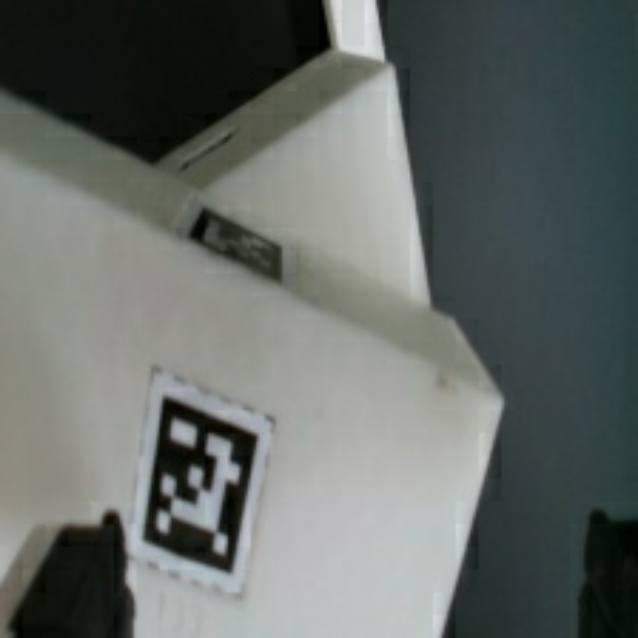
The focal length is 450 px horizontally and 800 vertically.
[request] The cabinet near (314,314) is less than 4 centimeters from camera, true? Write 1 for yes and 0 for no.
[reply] 0
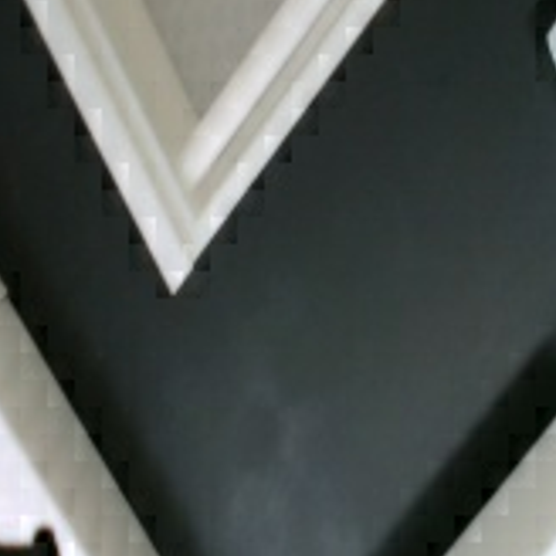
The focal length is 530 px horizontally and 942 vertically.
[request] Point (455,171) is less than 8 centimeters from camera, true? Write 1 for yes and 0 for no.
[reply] 0
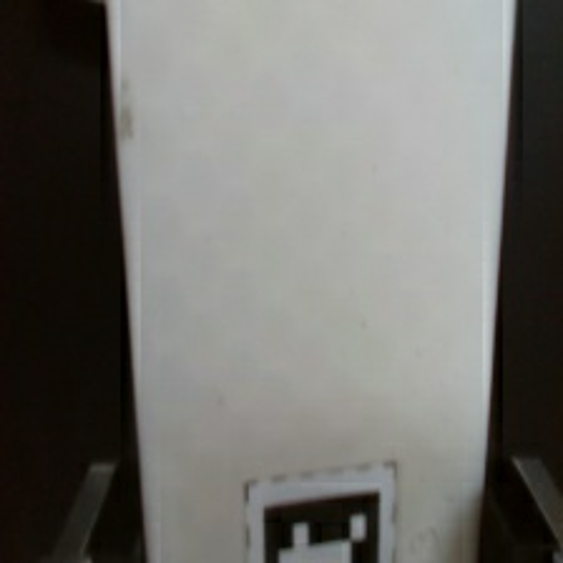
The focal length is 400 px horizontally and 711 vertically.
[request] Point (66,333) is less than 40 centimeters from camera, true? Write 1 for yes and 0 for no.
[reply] 1
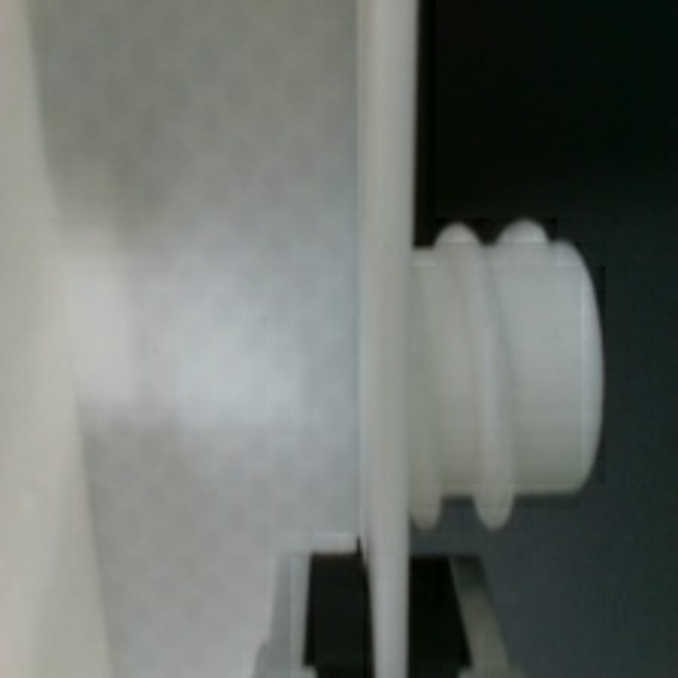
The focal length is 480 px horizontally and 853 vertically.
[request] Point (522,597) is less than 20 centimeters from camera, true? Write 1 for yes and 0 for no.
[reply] 1
